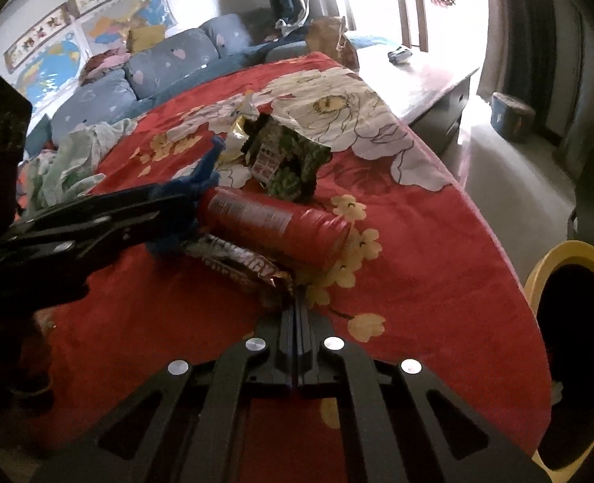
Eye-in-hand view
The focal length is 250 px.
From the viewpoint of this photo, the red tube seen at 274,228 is 0.119 metres away.
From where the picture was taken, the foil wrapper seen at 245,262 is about 0.115 metres away.
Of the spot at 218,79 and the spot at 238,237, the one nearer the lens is the spot at 238,237.
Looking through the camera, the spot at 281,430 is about 0.081 metres away.
